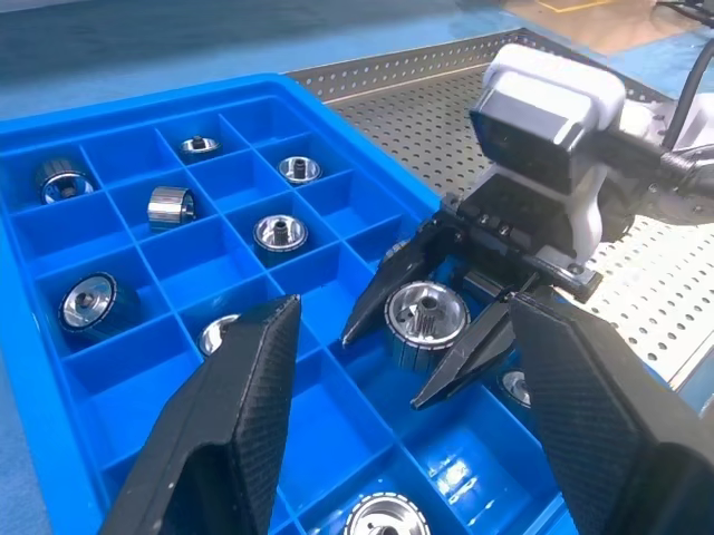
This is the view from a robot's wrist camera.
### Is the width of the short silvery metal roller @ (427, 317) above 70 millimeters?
No

